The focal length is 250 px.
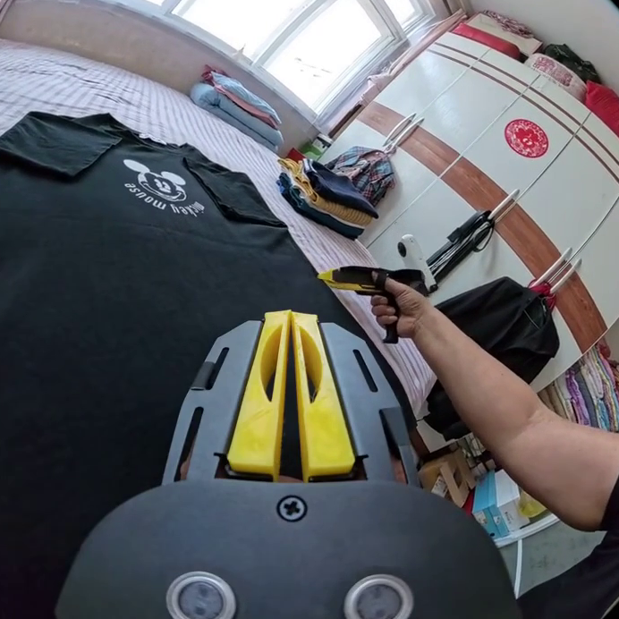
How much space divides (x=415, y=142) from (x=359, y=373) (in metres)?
1.835

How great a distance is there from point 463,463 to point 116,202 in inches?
72.95

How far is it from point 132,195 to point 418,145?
1.731m

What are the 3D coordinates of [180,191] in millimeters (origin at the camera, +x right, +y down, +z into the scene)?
(-188, -177, 318)

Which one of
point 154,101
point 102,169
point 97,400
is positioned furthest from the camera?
point 154,101

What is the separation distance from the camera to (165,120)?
502 millimetres

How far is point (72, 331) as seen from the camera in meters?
0.116

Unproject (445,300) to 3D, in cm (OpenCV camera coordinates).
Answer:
(75.0, -5.2, 129.0)

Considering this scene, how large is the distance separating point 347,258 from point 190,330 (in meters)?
0.561

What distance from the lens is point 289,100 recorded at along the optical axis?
59.36 inches

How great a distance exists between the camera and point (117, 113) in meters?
0.353

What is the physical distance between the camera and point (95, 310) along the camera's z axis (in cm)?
13.6

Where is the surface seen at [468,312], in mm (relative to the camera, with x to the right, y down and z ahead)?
(784, 13, 1112)

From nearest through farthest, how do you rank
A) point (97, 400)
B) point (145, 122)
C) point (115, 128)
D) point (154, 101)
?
1. point (97, 400)
2. point (115, 128)
3. point (145, 122)
4. point (154, 101)

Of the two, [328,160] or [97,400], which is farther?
[328,160]

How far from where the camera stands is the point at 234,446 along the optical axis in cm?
6.2

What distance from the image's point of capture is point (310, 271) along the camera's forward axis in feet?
1.455

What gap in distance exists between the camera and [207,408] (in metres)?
0.071

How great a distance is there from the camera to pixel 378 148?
1.517 m

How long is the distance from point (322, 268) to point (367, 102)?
194.9 cm

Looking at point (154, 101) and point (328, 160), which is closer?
point (154, 101)

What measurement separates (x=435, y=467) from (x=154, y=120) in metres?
1.873

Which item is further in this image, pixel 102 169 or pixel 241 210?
pixel 241 210
